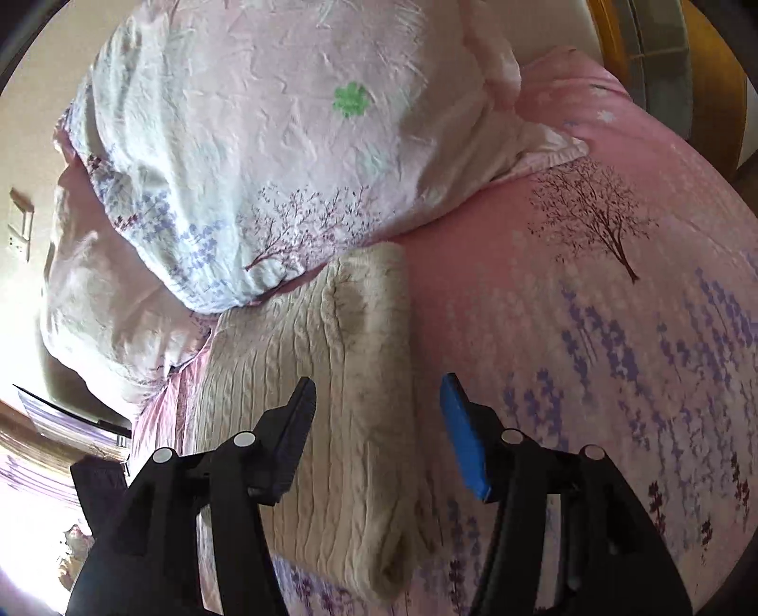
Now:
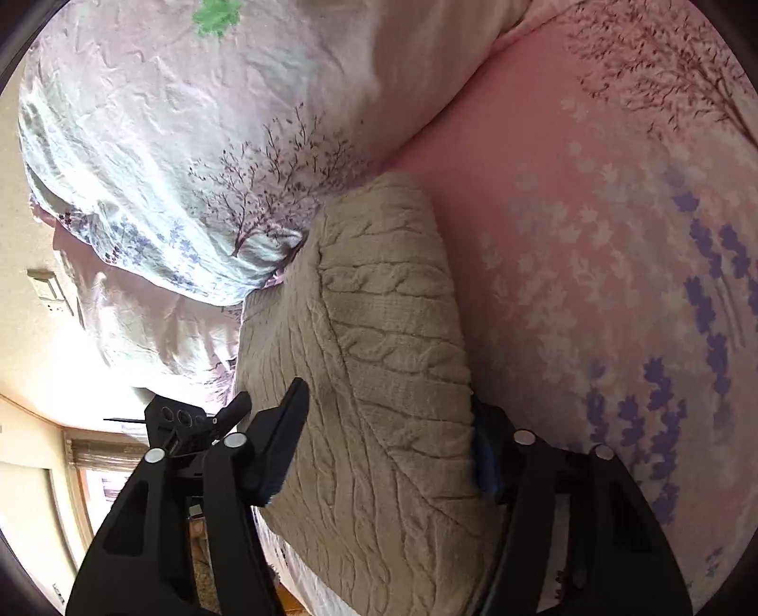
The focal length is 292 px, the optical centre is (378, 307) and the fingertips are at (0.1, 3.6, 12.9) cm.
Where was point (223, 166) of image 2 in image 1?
[289, 200]
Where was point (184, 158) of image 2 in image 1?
[265, 180]
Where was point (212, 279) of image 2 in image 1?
[210, 282]
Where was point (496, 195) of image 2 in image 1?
[458, 279]
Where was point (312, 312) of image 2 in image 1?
[325, 323]
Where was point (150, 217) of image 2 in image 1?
[197, 208]
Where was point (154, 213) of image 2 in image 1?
[203, 206]
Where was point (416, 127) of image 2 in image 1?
[419, 224]
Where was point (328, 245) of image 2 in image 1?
[341, 282]
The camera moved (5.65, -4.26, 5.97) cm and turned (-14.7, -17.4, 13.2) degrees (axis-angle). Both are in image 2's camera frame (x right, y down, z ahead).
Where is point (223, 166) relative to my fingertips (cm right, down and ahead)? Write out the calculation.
In image 1: (289, 200)
Lens distortion: too large to triangulate
Depth by eye ≈ 13.2 cm
Right of the camera ≈ -8.6 cm
Down from the camera ≈ -7.8 cm
From the fingertips = (right, down, depth) - fingertips = (-8.6, -7.8, 13.2) - (0.1, 3.6, 12.9) = (-8.7, -11.4, 0.3) cm
Between the fingers? no
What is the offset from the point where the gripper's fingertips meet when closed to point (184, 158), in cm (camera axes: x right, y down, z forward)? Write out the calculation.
In image 1: (265, 180)
Lens distortion: too large to triangulate
Depth by eye ≈ 12.1 cm
Right of the camera ≈ -10.8 cm
Down from the camera ≈ -8.3 cm
From the fingertips = (right, down, depth) - fingertips = (-10.8, -8.3, 12.1) - (0.1, 3.6, 12.9) = (-10.9, -11.9, -0.8) cm
Between the fingers? no
